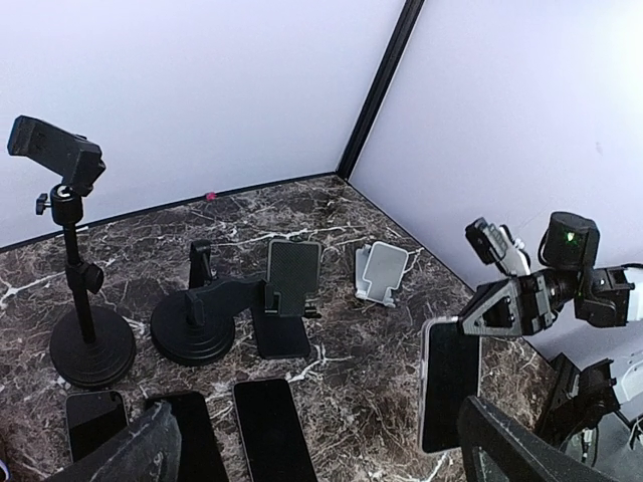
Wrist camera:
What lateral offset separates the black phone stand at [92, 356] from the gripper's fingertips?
Left: 10.1 in.
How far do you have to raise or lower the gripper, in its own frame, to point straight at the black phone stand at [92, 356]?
Down: 6.5 in.
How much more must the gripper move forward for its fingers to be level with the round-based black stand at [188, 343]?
About 9.4 in.
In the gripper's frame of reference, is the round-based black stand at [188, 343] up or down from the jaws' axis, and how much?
Down: 7.2 in.
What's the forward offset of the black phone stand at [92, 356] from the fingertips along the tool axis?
About 7.1 in.
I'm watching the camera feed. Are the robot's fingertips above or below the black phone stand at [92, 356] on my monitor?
Below.
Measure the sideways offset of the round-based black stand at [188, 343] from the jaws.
Left: 6.1 in.
